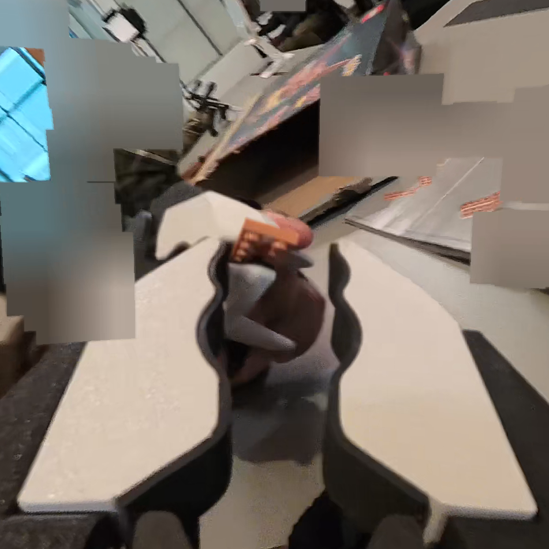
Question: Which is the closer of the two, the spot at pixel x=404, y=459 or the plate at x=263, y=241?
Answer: The spot at pixel x=404, y=459.

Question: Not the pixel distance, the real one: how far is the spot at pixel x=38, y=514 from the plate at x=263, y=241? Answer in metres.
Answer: Just about 0.099 m.

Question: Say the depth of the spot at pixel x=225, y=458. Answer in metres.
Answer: Maybe 0.076 m.

